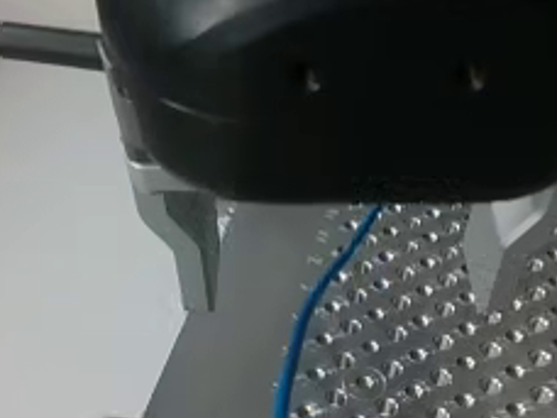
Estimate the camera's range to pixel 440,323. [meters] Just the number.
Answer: 0.323
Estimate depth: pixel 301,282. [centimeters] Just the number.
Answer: 34.4
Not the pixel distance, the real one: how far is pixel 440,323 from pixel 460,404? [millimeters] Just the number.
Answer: 42
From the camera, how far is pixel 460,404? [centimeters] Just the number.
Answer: 29.1
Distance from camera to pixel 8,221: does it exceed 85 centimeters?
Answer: Yes.
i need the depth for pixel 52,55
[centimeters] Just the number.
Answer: 60.4
